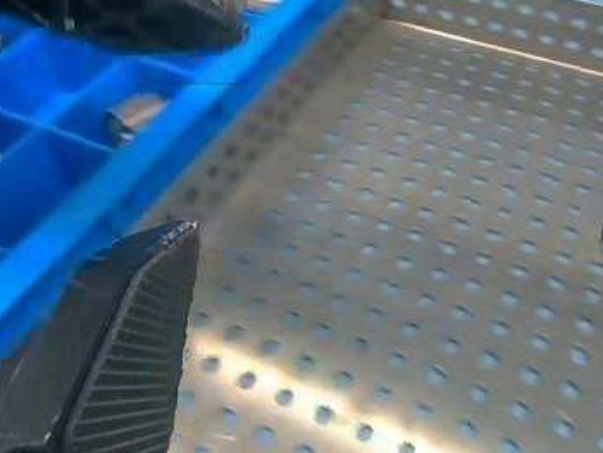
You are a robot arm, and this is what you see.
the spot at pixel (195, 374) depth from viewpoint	26 centimetres.
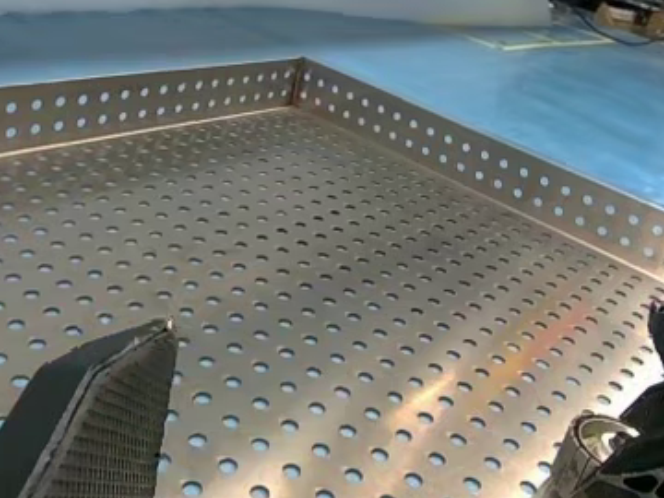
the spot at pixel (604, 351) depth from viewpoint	34 centimetres.
